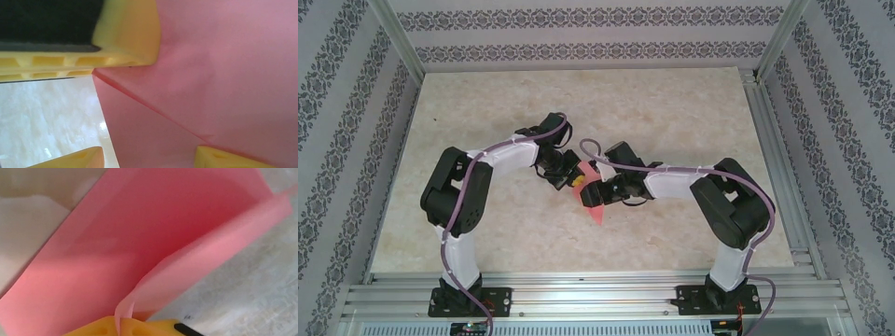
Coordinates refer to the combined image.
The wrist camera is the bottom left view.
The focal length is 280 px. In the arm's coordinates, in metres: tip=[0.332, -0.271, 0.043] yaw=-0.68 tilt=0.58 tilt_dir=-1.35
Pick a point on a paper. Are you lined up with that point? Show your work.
Paper: pixel (158, 219)
Going straight down, the gripper lands at: (89, 272)
Offset right in the image ≈ 0.029 m
Offset up in the image ≈ 0.016 m
Image right, in the arm's axes = (cos(yaw), sin(yaw)) = (cos(-0.68), sin(-0.68)) = (0.778, -0.629)
Image up, in the arm's axes = (-sin(yaw), cos(yaw)) = (0.629, 0.778)
Move = offset right * image right + offset up * image up = 0.029 * (0.778, -0.629) + 0.016 * (0.629, 0.778) = (0.033, -0.006) m
New position = tip + move = (0.332, -0.271) + (0.033, -0.006) = (0.365, -0.277) m
Length of the move = sqrt(0.033^2 + (-0.006)^2) = 0.034 m
Lined up (within 0.02 m)? 0.034 >= 0.02, so no
